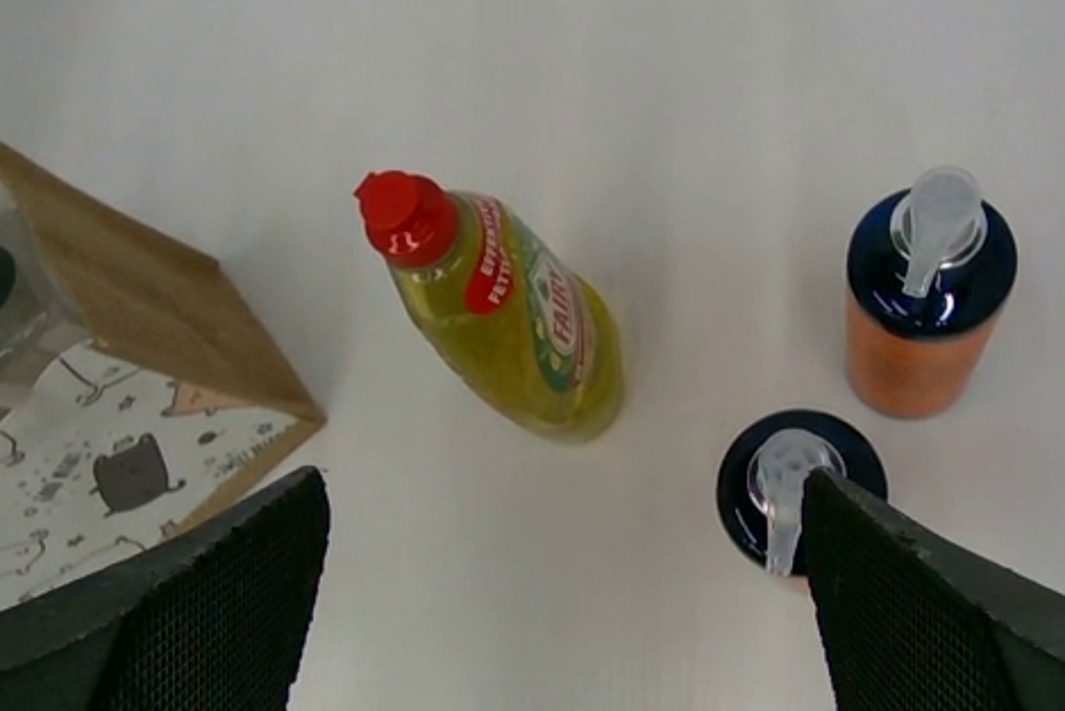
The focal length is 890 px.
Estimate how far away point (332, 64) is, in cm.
57.6
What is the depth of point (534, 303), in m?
0.354
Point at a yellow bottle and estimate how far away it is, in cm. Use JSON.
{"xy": [516, 323], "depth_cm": 33.4}
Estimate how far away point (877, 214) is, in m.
0.308
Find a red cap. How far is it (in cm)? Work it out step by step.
Position in the image: (409, 216)
Edges: (397, 171), (423, 266)
Apparent size = sqrt((423 - 397)^2 + (266 - 171)^2) = 98 px
Actual size: about 3.1 cm
Depth = focal length * actual size / apparent size = 890 * 3.1 / 98 = 28.2 cm
